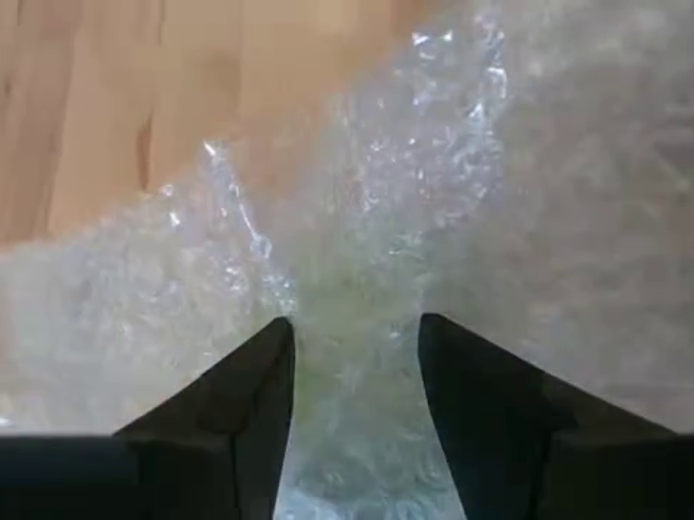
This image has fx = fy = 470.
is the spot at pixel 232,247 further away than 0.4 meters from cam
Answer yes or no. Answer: No
